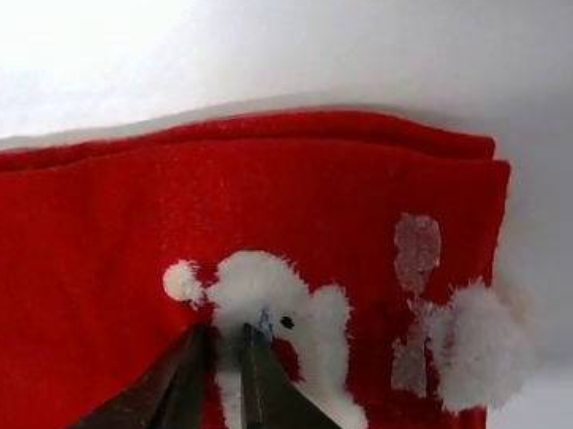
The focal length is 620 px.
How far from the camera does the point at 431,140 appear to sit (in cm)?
12.8

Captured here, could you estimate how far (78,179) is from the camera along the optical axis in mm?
135

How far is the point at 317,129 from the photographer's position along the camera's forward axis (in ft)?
0.423

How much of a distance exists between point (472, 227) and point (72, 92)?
8.8 cm

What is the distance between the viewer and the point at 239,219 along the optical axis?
0.134 metres

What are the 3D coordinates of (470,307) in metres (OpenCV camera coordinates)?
(0.040, 0.020, 0.136)

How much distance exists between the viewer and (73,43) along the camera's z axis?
0.128 metres

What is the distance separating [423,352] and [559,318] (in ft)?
0.103

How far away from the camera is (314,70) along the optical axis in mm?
126

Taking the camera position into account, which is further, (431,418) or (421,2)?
(431,418)

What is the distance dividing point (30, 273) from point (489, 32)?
0.111 m

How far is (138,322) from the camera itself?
14.4cm

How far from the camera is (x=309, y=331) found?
14.1 cm

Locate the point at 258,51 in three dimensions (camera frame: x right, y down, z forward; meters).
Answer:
(-0.006, -0.032, 0.126)

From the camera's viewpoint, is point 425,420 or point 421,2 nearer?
point 421,2

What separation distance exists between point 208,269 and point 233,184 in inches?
0.81

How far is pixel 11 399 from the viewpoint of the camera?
152 millimetres

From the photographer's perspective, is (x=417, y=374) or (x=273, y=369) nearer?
(x=273, y=369)

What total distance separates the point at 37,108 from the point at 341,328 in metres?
0.082

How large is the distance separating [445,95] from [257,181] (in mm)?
41

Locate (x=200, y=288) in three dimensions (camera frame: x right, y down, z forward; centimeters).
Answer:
(-1.9, 1.7, 13.9)
